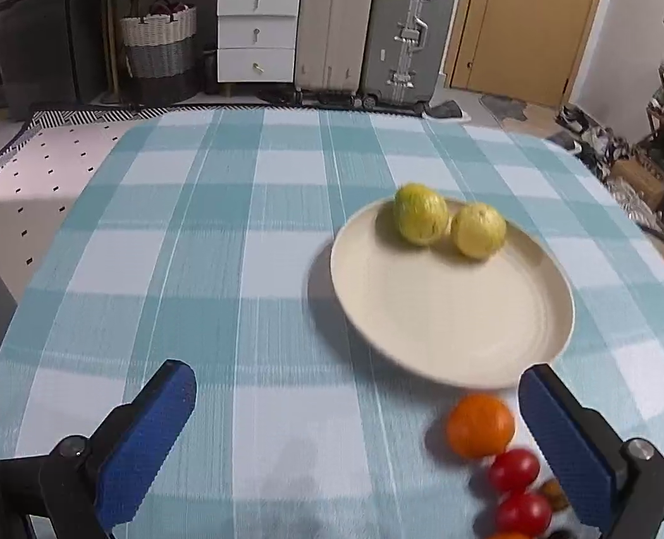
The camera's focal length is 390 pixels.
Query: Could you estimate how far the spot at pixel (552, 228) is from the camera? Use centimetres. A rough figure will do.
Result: about 43 cm
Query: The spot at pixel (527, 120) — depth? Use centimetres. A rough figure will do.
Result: about 211 cm
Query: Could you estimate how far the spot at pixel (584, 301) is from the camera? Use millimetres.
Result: about 345 mm
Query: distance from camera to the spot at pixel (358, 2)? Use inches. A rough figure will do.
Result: about 56 in
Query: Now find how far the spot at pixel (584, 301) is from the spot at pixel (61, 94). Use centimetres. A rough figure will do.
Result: about 242 cm
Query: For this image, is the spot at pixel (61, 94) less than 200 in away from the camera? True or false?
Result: true
